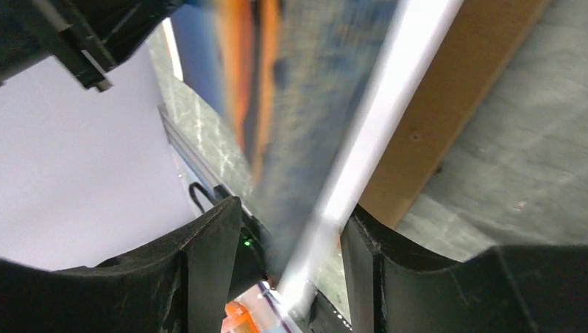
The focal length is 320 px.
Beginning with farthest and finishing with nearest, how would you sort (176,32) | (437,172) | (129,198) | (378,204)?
1. (129,198)
2. (176,32)
3. (378,204)
4. (437,172)

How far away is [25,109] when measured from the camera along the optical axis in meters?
0.415

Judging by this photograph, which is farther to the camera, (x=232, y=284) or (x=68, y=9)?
(x=232, y=284)

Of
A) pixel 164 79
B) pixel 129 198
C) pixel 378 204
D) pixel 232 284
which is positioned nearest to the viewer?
pixel 378 204

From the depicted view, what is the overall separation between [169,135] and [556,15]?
555 mm

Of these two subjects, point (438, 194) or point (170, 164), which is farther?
point (170, 164)

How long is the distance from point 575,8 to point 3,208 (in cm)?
62.8

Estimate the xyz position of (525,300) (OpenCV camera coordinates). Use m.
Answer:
(0.022, 0.013, 0.030)

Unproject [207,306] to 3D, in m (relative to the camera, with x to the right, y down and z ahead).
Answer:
(-0.026, 0.042, 0.096)

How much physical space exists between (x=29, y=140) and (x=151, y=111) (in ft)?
0.536

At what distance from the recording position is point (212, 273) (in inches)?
4.00

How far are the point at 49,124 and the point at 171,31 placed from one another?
0.257 meters

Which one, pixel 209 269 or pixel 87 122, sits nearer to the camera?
pixel 209 269

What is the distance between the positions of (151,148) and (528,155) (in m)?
0.568

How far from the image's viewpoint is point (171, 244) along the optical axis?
0.088 metres

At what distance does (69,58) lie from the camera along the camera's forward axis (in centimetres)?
19.6

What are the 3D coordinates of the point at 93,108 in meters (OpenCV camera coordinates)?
(-0.291, -0.084, 0.468)

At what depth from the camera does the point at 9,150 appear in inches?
16.89

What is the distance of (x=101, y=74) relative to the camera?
216 mm

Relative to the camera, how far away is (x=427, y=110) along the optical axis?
121 mm

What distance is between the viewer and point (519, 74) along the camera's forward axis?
3.68 inches

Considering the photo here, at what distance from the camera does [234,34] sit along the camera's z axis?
216 millimetres

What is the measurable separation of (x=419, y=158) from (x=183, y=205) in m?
0.631
